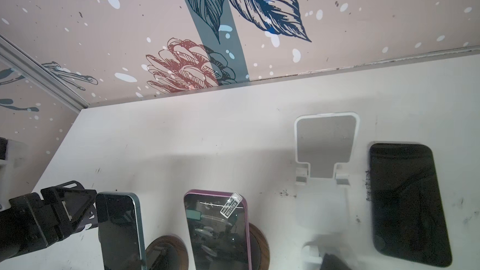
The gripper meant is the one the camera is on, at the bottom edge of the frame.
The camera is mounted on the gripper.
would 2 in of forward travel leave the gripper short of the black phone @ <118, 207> Yes.
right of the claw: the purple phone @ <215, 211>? No.
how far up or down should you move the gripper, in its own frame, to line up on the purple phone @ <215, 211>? Down 4.4 cm.
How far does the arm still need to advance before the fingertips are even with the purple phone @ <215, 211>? Roughly 8.7 cm.
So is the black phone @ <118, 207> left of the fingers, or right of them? Left.
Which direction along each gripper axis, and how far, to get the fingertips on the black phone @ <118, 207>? Left 14.0 cm, down 6.6 cm and forward 11.8 cm.
